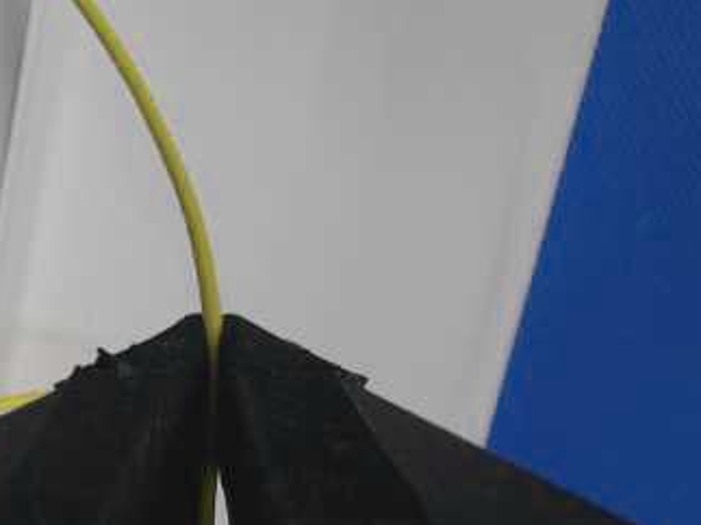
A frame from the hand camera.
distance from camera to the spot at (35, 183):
22 cm.
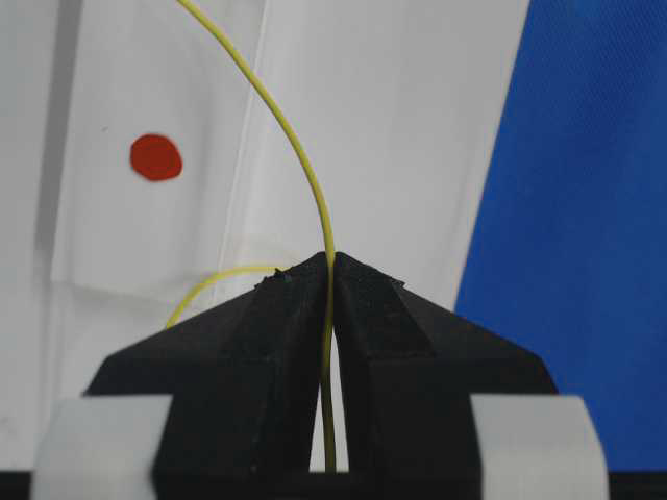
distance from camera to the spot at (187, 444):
6 cm.
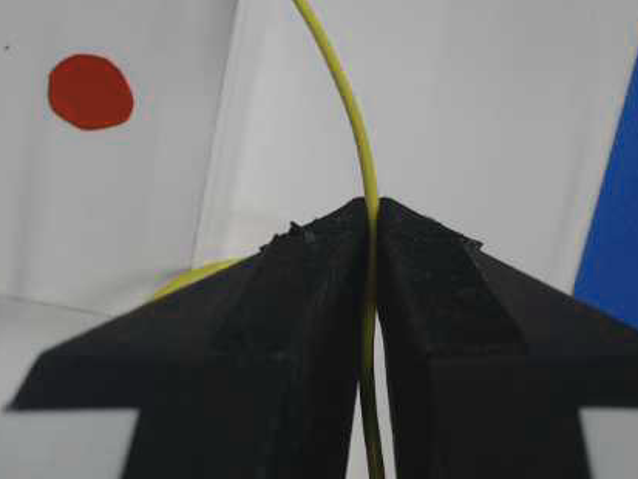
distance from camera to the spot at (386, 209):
15 cm.
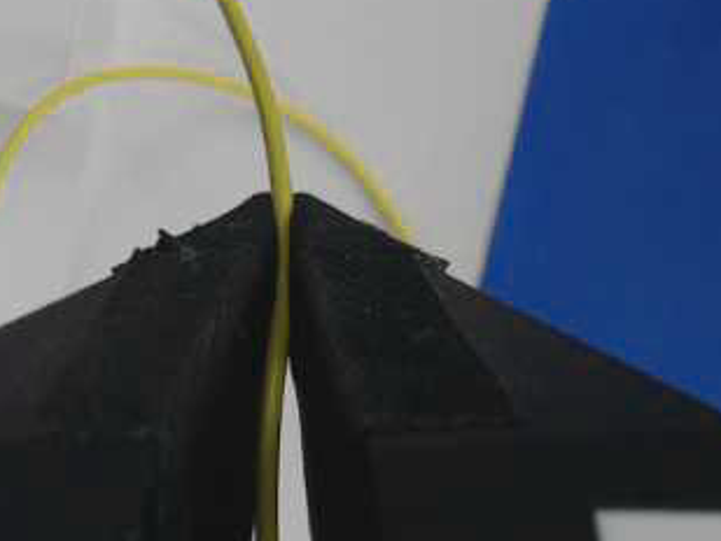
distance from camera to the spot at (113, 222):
29 cm.
